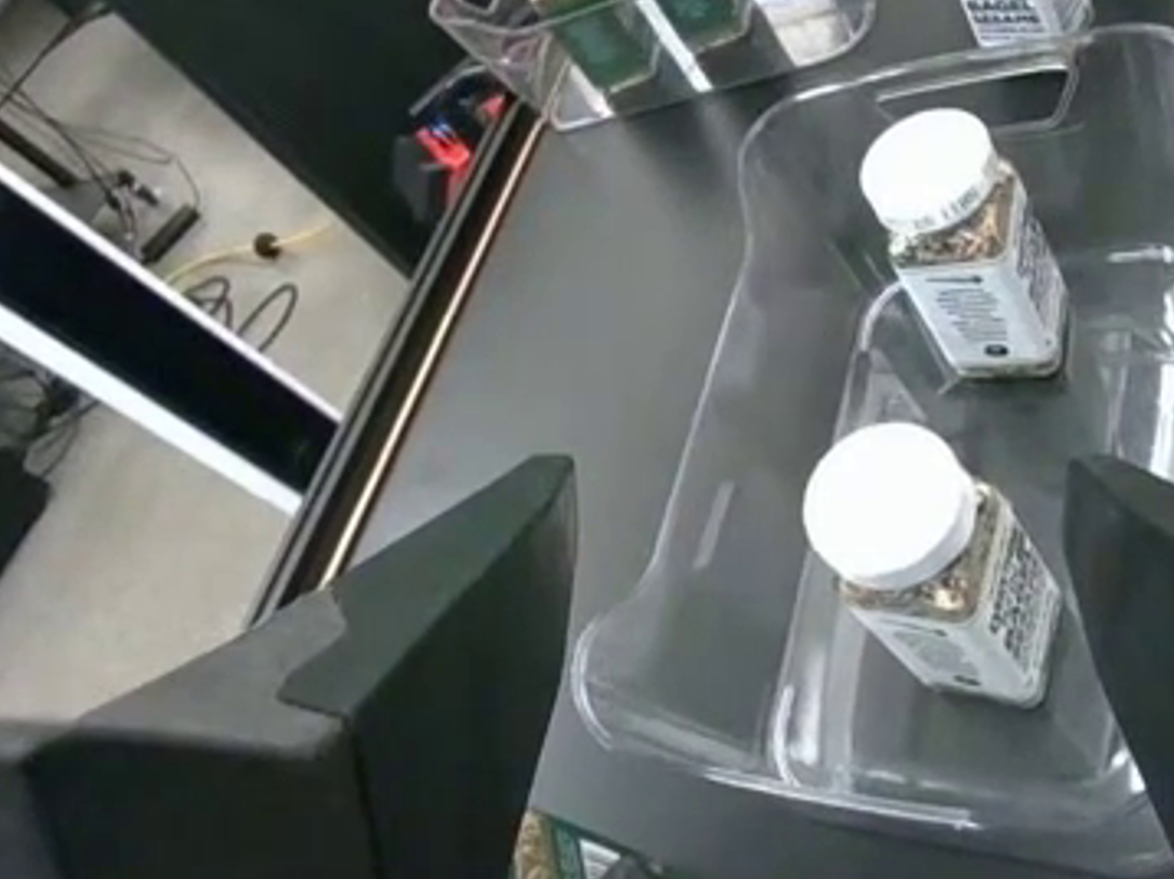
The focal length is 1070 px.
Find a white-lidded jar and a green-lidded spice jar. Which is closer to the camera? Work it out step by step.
White-lidded jar: at (919, 536), depth ≈ 27.5 cm
Green-lidded spice jar: at (605, 37), depth ≈ 61.9 cm
Compare the depths: 27.5 < 61.9
Closer: white-lidded jar
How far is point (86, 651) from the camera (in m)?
2.02
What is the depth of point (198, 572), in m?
2.01
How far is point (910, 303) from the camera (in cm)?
46.2
